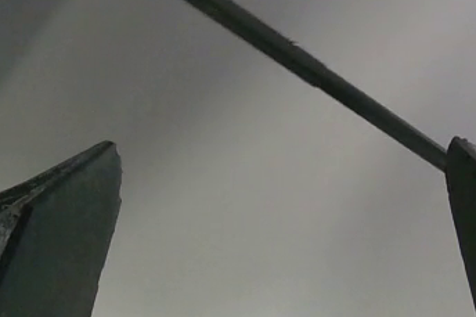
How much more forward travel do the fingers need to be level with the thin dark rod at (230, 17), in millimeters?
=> 194
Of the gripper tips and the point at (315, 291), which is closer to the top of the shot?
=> the gripper tips
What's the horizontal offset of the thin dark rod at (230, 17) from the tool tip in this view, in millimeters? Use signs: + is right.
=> -43
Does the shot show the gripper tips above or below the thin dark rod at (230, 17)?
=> below
